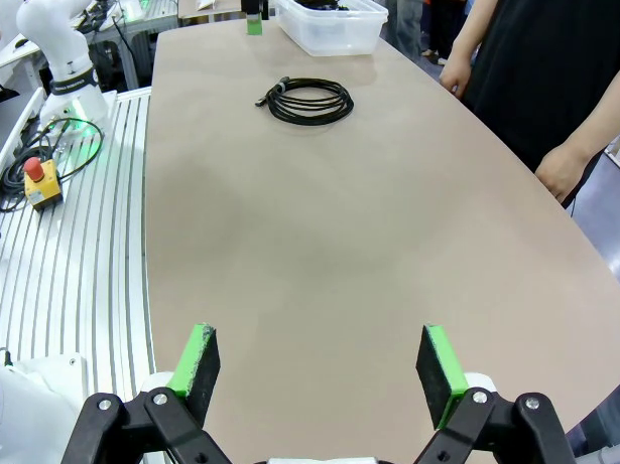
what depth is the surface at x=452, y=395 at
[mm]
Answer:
93
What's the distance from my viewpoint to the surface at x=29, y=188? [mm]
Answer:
580
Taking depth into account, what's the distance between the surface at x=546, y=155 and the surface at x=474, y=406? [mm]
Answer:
737
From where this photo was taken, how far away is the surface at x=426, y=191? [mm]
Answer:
484
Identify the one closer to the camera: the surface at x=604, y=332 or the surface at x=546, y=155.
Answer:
surface at x=604, y=332
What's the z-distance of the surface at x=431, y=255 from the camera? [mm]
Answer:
411
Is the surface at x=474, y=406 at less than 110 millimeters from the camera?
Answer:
yes
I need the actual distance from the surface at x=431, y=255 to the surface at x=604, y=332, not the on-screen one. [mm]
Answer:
262
